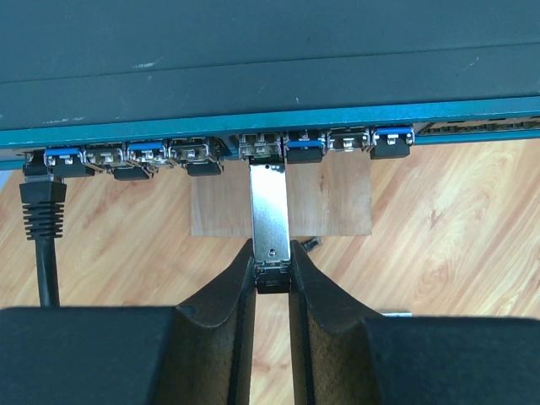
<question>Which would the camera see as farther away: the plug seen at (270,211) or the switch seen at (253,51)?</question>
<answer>the plug</answer>
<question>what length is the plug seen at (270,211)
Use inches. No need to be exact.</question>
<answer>2 inches</answer>
